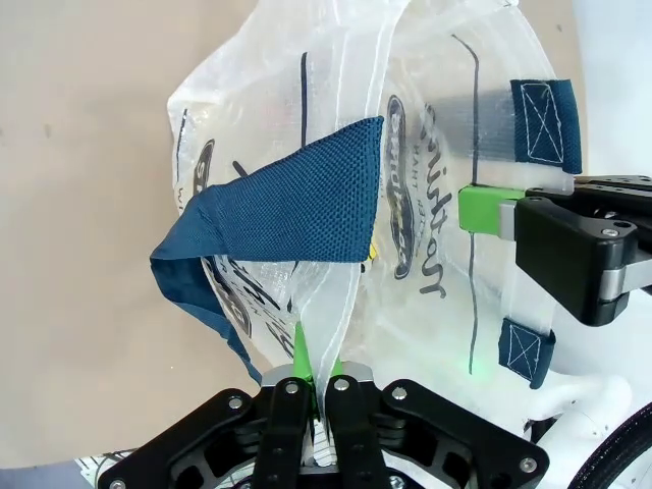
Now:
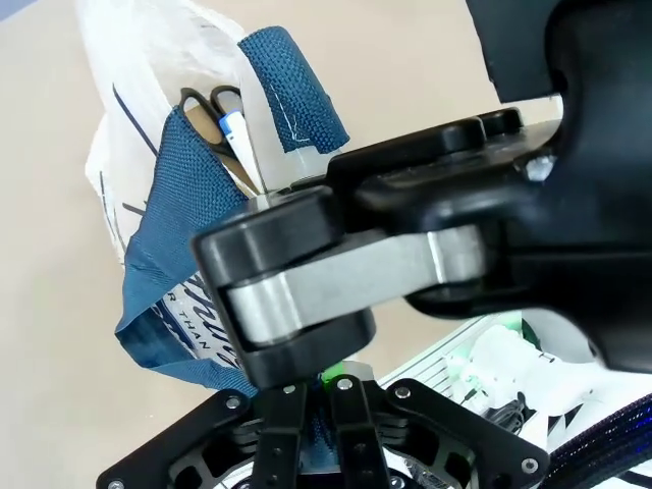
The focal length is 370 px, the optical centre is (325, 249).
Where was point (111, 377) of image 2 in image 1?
[140, 324]
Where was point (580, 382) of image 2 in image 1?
[564, 391]
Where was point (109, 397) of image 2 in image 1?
[133, 345]
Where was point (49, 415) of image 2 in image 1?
[64, 357]
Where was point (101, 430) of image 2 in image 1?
[117, 377]
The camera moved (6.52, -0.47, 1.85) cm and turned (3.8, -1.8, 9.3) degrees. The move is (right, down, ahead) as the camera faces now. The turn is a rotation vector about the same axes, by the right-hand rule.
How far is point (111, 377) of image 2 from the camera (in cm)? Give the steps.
Match in image 1: (140, 324)
Lens distortion: too large to triangulate
Depth by eye ~ 35.1 cm
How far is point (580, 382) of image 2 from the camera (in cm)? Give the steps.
Match in image 1: (564, 391)
Lens distortion: too large to triangulate
Depth by eye ~ 52.0 cm
